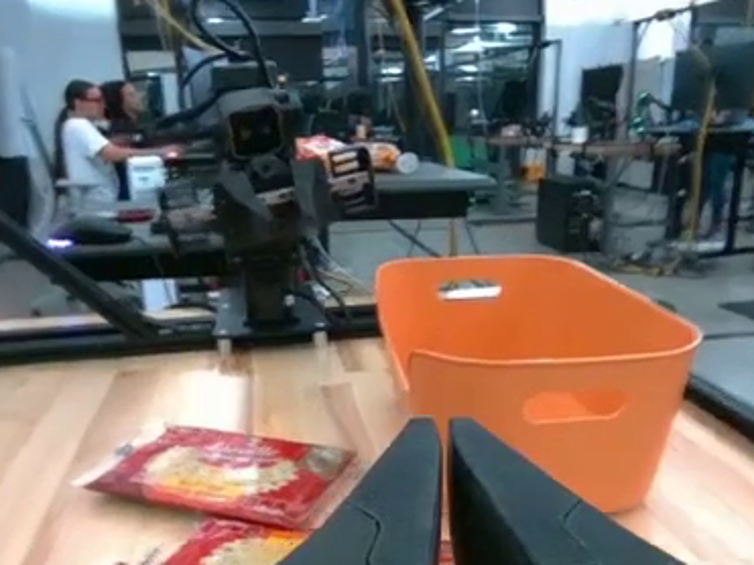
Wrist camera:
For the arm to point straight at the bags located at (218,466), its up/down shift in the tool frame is 20.2cm down.
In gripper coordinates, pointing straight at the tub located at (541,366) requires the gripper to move down.
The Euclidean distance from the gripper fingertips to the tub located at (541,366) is 26.7cm.
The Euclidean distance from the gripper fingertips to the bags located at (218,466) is 39.5cm.
